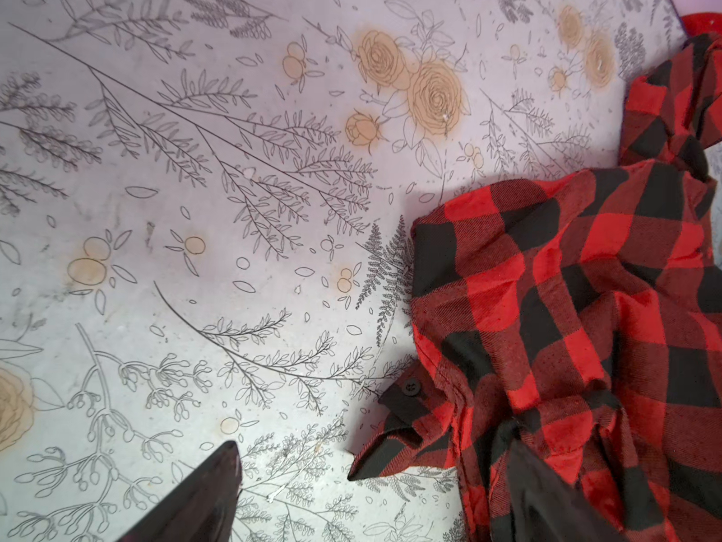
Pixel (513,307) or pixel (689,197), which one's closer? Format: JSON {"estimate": "pixel (513,307)"}
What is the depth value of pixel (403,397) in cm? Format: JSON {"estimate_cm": 18.0}
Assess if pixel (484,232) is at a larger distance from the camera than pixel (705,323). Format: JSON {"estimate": false}
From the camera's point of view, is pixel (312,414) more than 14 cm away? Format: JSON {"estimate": true}
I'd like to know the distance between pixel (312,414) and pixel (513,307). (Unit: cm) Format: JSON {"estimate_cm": 13.6}
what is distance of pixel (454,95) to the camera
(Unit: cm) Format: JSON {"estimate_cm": 19.6}
